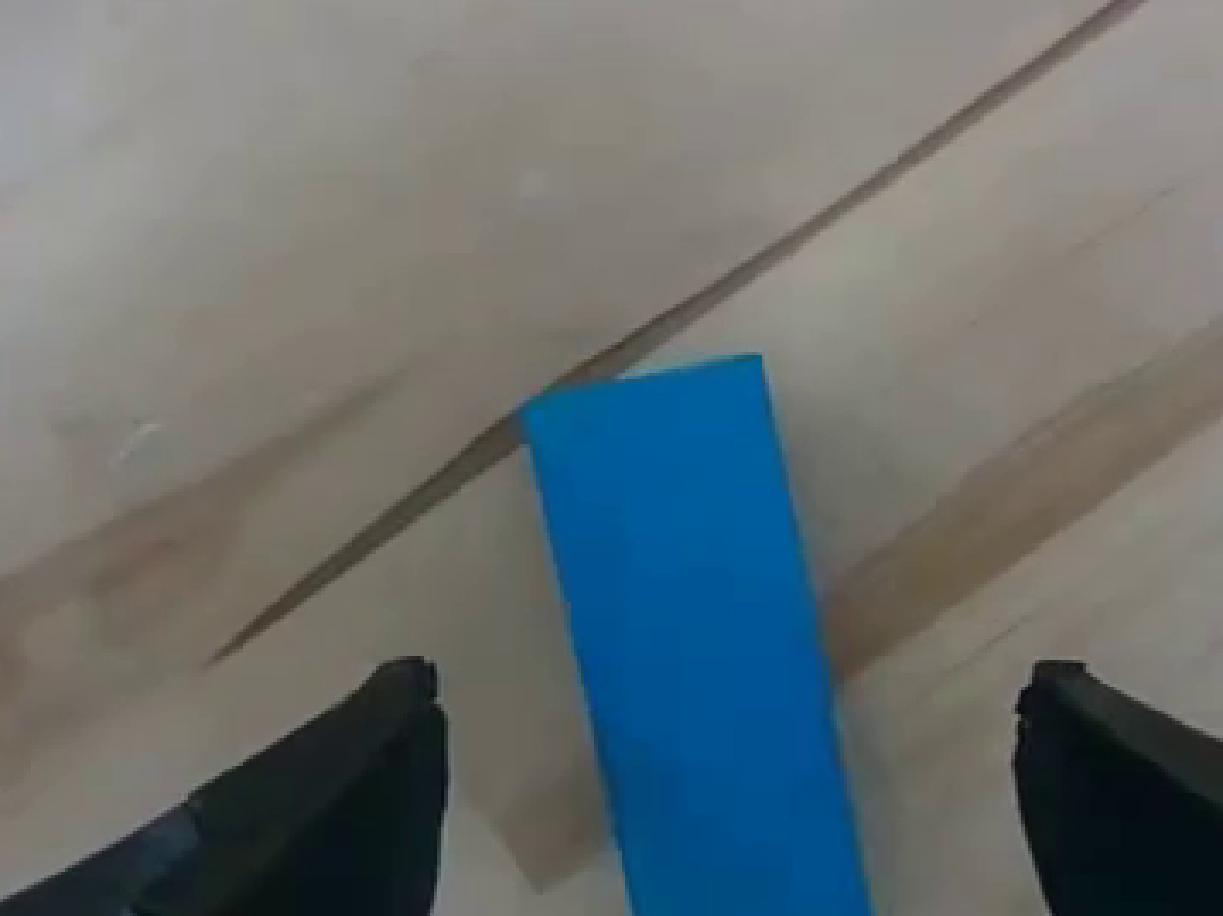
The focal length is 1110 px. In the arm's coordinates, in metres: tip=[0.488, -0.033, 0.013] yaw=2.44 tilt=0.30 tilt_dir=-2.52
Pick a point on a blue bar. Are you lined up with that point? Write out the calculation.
Blue bar: pixel (698, 712)
Going straight down, the gripper lands at: (735, 707)
Gap right in the image ≈ -0.004 m
Gap up in the image ≈ 0.000 m
Image right, in the arm's axes = (cos(yaw), sin(yaw)) = (cos(2.44), sin(2.44)) = (-0.764, 0.645)
Image up, in the arm's axes = (-sin(yaw), cos(yaw)) = (-0.645, -0.764)
Move = gap right × image right + gap up × image up = -0.004 × (-0.764, 0.645) + 0.000 × (-0.645, -0.764) = (0.003, -0.003) m
Goal = tip + move = (0.488, -0.033) + (0.003, -0.003) = (0.491, -0.036) m
Length of the move = √(0.003² + (-0.003)²) = 0.004 m
Lined up (within 0.02 m)? 0.004 < 0.02, so yes
